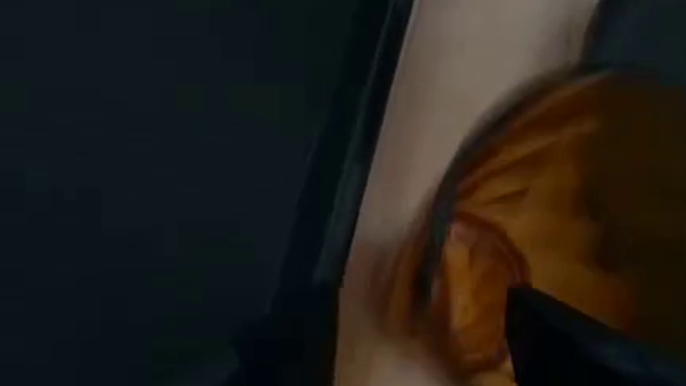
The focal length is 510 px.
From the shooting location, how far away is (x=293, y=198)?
20.6 cm

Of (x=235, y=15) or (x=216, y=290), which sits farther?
(x=235, y=15)

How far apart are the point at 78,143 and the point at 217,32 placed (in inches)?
2.76

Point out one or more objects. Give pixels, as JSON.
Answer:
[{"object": "cup", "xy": [618, 234]}]

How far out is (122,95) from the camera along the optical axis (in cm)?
20.6

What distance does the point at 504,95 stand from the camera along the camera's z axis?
0.777ft

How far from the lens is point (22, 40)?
0.674ft

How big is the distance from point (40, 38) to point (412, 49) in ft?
0.489

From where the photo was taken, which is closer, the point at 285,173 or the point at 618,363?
the point at 618,363

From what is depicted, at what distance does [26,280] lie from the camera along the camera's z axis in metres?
0.182

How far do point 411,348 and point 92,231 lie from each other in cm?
12.5

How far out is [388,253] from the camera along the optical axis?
206 mm

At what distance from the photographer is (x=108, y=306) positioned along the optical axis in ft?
0.603

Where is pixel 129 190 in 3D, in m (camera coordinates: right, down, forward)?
(-0.078, -0.001, 0.196)

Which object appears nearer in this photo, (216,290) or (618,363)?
(618,363)

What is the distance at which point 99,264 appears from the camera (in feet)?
0.614

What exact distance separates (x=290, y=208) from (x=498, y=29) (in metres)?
0.135

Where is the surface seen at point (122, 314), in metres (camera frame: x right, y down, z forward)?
(-0.077, 0.043, 0.184)
